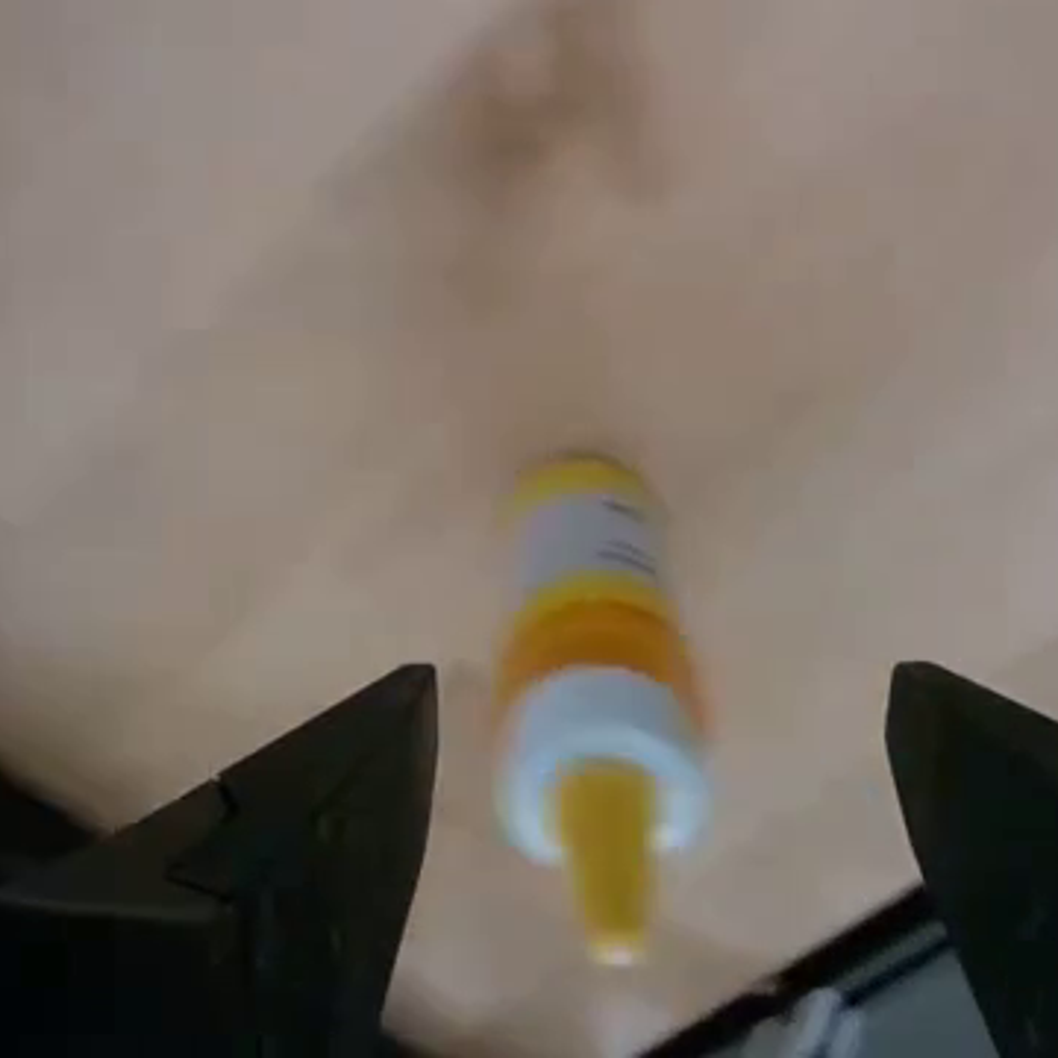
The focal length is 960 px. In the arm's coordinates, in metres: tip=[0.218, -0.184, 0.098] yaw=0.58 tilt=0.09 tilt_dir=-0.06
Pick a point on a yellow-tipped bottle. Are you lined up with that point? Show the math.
Yellow-tipped bottle: at (592, 662)
Spot straight below the gripper: (557, 430)
Offset right in the image ≈ -0.001 m
Offset up in the image ≈ -0.011 m
Image right, in the arm's axes = (cos(yaw), sin(yaw)) = (cos(0.58), sin(0.58)) = (0.836, 0.548)
Image up, in the arm's axes = (-sin(yaw), cos(yaw)) = (-0.548, 0.836)
Move = offset right × image right + offset up × image up = -0.001 × (0.836, 0.548) + (-0.011) × (-0.548, 0.836) = (0.005, -0.010) m
Target = tip + move = (0.218, -0.184) + (0.005, -0.010) = (0.223, -0.194) m
Length of the move = √(0.005² + (-0.010)²) = 0.011 m
Lined up (within 0.02 m)? 0.011 < 0.02, so yes
